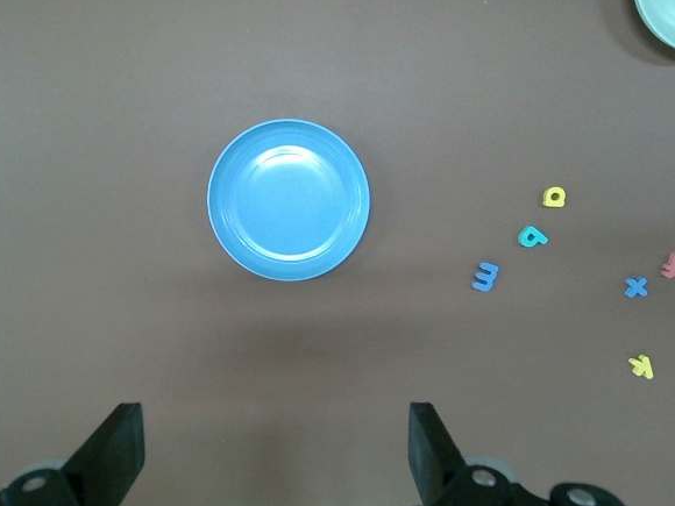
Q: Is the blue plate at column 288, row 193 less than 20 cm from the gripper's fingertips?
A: nope
